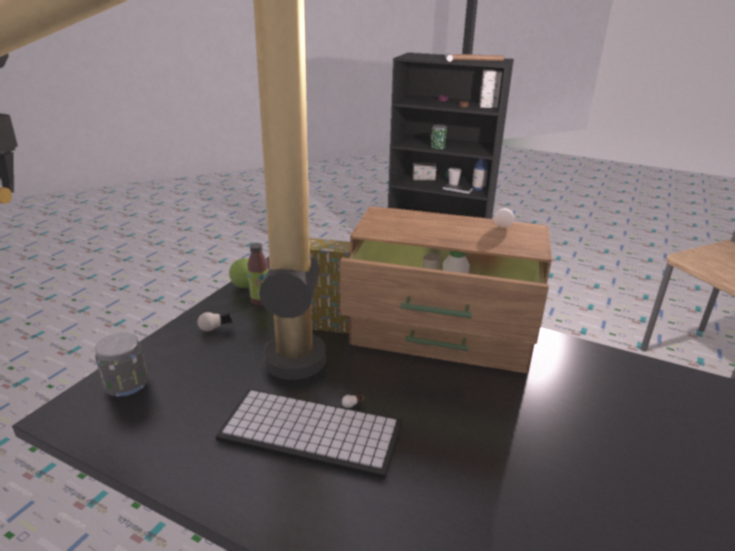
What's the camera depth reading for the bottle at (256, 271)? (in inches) The camera is 51 inches from the bottle at (256, 271).
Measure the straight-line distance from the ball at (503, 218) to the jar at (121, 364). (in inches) 31 inches
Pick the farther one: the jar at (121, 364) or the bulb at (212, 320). the bulb
